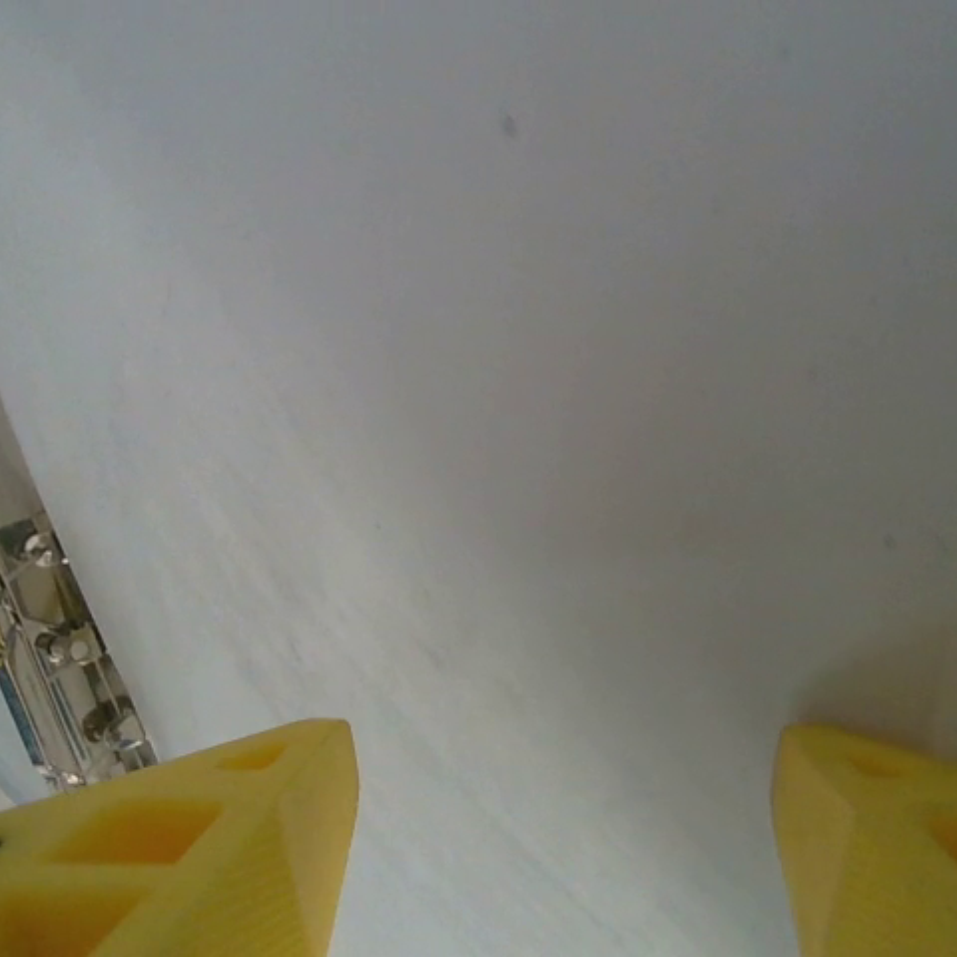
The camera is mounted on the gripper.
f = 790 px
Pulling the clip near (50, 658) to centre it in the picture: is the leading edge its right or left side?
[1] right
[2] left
[1] right

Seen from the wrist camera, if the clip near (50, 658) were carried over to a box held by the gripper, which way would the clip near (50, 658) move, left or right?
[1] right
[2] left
[1] right

